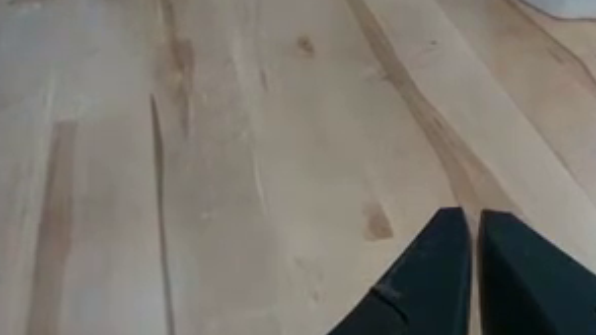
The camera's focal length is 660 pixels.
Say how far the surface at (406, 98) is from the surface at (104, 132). 142 mm
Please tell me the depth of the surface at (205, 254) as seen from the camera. 258 mm
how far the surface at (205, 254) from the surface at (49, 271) 54 mm
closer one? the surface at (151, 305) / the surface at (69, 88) The surface at (151, 305)
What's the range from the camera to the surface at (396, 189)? 278 mm
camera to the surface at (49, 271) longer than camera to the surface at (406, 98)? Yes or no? No
